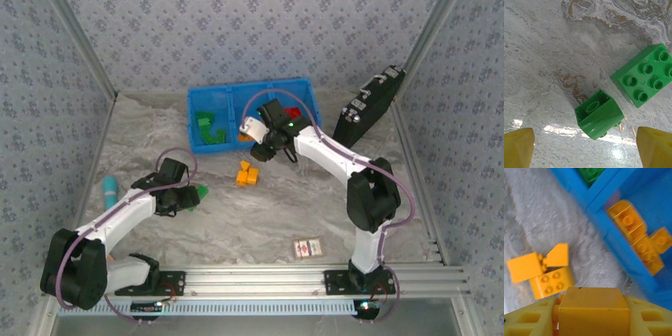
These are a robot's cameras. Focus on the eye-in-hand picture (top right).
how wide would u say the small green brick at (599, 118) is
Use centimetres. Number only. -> 3.1
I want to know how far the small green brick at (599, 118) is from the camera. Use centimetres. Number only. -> 10.1
